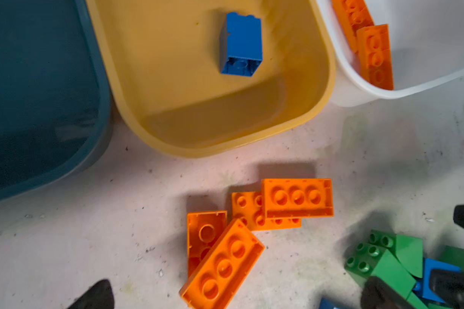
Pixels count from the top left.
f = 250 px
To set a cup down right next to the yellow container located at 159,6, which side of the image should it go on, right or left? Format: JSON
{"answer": "left"}

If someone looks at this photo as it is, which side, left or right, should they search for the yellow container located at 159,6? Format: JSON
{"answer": "left"}

